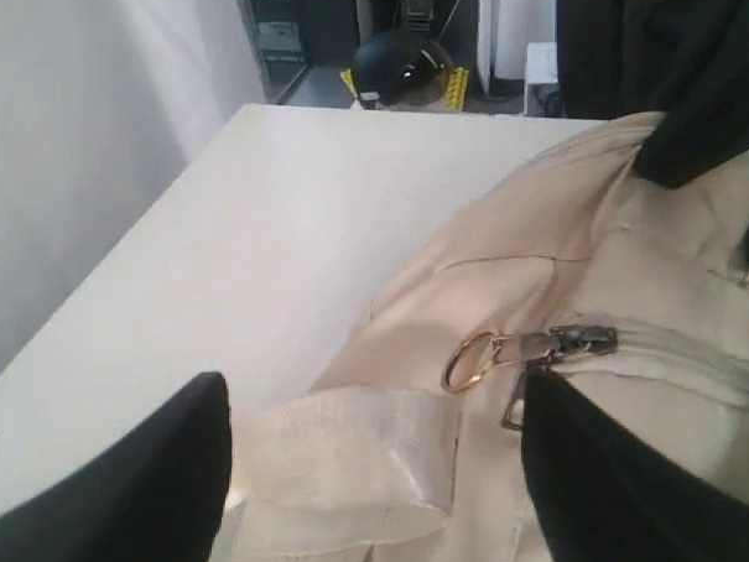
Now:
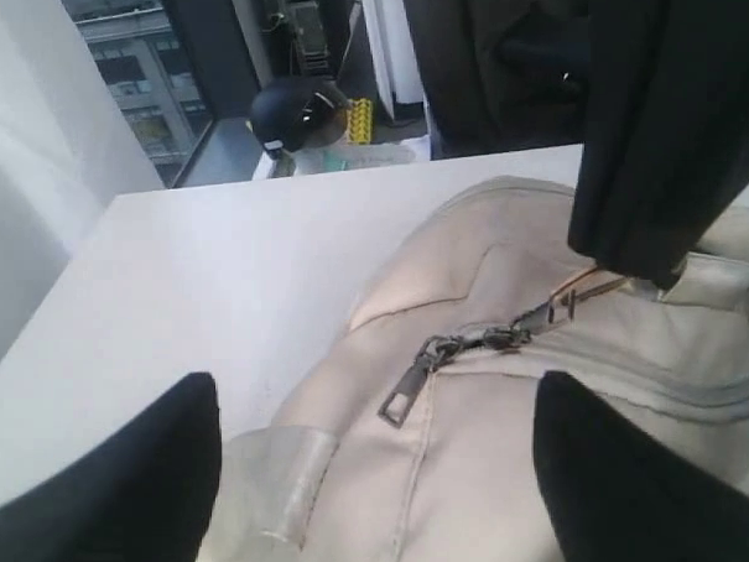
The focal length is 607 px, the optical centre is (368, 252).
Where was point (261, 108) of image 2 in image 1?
[364, 57]
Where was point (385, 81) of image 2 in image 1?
[486, 53]
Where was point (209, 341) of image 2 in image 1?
[330, 253]
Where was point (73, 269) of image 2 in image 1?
[196, 168]
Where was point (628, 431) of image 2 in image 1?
on the gripper
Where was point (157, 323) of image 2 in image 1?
[278, 229]
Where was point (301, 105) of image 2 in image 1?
[405, 61]
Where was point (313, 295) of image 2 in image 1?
[438, 227]
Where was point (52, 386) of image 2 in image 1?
[174, 269]
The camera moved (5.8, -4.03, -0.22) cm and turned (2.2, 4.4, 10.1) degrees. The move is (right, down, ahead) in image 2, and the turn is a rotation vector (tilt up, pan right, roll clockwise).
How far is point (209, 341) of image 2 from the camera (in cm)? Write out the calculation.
In image 1: (330, 253)
Lens distortion: small
With the camera's turn undone = (330, 253) rotated by (-2.2, -4.4, -10.1) degrees = (286, 287)
Parallax in x = 286 − 209 = 77 px
Pixels from centre = 286 − 368 = -82 px
Depth = (focal length × move right − pixels from centre × move ahead) / parallax = (607 × 5.8 − (-82) × (-0.22)) / 77 = (3520.6 − 18.04) / 77 = 3502.56 / 77 = 45.5 cm
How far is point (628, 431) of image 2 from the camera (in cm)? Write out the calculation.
In image 1: it moves with the camera, so can't triangulate
Estimated depth ≈ 9.3 cm
